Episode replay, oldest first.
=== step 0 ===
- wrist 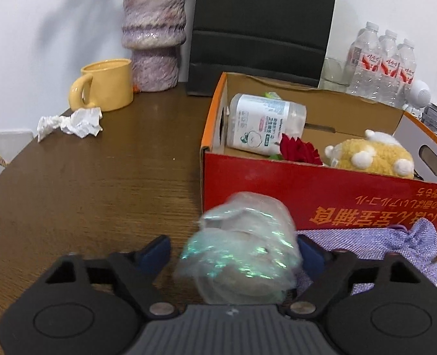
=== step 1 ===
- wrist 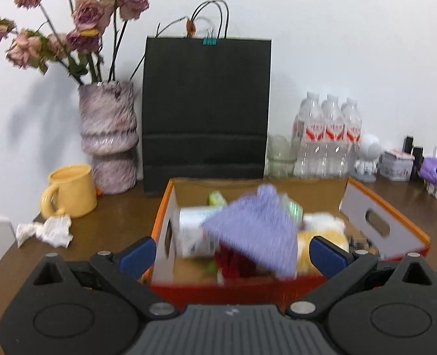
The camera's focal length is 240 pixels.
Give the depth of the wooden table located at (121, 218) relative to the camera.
41.0 cm
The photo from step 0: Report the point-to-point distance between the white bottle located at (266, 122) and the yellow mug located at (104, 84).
27.5 cm
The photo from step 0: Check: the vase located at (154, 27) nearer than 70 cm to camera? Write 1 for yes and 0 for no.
1
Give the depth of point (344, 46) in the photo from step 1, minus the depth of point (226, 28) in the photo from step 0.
15.9 cm
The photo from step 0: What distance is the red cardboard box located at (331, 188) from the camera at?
15.9 cm
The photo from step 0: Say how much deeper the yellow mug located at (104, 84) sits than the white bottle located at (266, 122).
9.5 cm
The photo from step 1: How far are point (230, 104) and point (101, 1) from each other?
32.1 cm
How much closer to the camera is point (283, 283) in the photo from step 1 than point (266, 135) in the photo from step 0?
7.3 cm
